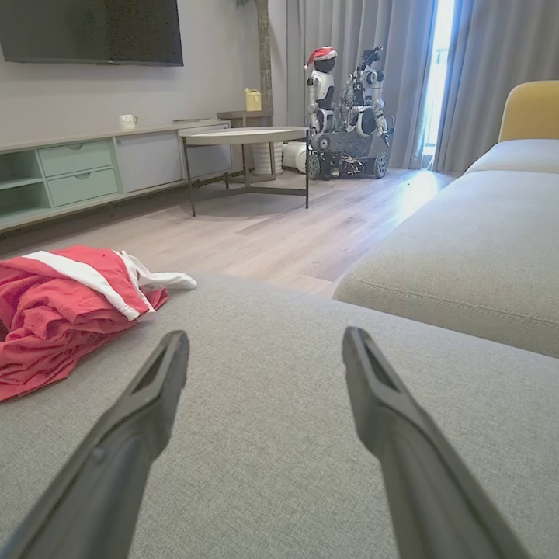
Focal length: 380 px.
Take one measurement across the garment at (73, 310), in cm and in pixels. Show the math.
Actual span ≈ 13.3 cm
Edges: (33, 253), (99, 346)
Span in pixels = √((99 - 33)² + (346 - 253)²) = 114 px
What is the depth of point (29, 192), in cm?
206.1
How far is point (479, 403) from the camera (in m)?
0.307
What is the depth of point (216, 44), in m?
3.052
